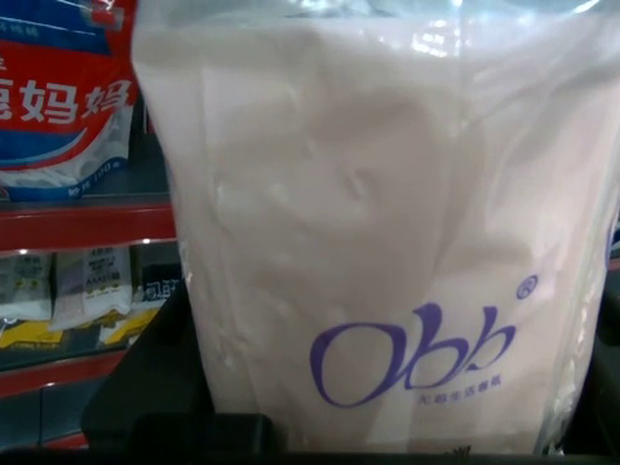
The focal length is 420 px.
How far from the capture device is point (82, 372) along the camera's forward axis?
0.71 metres

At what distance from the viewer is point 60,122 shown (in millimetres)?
306

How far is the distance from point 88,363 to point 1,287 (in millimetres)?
167

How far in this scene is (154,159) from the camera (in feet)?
1.32

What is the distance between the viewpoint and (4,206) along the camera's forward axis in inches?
13.88

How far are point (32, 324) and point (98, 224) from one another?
0.41 meters

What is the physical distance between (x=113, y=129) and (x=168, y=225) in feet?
0.30

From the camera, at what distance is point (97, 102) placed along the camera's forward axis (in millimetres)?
308

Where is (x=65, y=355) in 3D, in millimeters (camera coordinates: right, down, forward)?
(-374, 189, 687)

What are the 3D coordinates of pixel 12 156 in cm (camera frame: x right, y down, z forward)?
(-20.9, -5.3, 32.0)

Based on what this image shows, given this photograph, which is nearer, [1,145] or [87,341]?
[1,145]

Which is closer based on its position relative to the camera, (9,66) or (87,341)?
(9,66)

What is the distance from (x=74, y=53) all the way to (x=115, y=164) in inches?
4.85

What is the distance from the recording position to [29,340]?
674mm

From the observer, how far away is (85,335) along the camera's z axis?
0.70 m

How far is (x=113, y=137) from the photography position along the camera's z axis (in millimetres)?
355

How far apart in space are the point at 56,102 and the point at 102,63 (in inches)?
1.67

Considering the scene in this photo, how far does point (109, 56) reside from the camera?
28.1cm

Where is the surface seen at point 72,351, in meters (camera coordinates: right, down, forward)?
(-0.364, 0.185, 0.690)

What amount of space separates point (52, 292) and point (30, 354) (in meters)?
0.09
